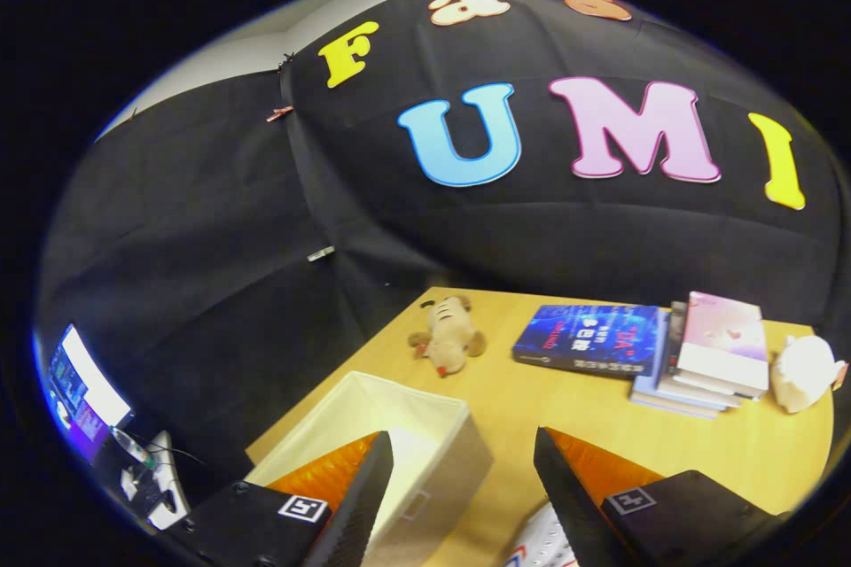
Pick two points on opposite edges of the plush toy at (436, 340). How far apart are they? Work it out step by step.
Real size ≈ 13.9 cm
Edge pixels: (416, 350), (472, 325)
Size in pixels = √((472 − 416)² + (350 − 325)²) = 61 px
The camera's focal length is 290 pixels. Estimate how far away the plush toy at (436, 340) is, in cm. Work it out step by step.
Depth = focal length × real size ÷ size in pixels = 290 × 13.9 ÷ 61 = 66.1 cm
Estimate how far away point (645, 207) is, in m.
0.54
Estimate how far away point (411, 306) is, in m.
0.94
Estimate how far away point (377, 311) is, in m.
1.18
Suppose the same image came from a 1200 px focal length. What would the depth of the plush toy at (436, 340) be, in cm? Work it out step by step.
Depth = focal length × real size ÷ size in pixels = 1200 × 13.9 ÷ 61 = 273.4 cm
